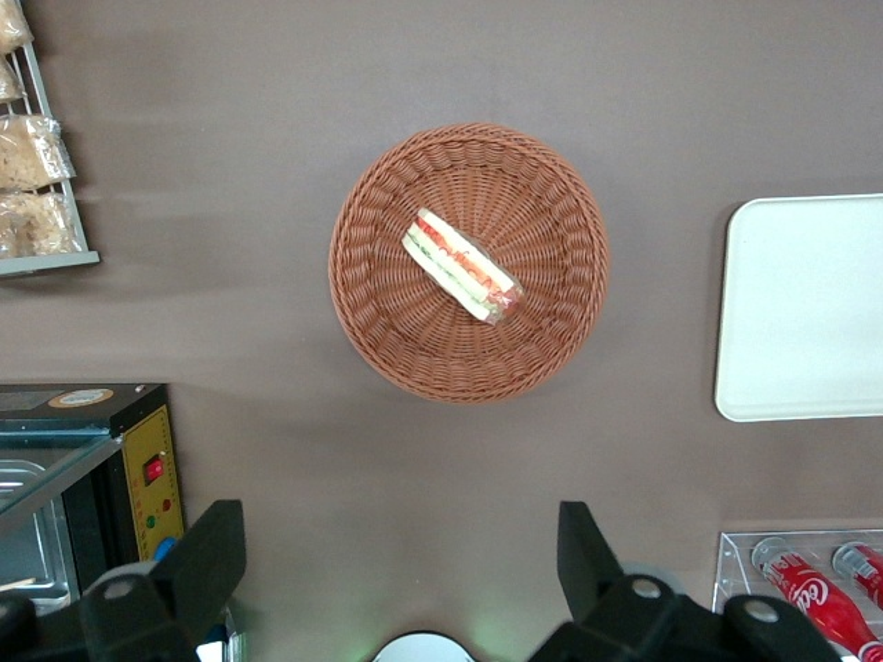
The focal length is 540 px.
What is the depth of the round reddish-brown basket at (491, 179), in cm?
56.1
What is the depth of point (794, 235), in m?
0.61
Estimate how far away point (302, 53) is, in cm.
56.4
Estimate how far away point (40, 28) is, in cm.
55.8
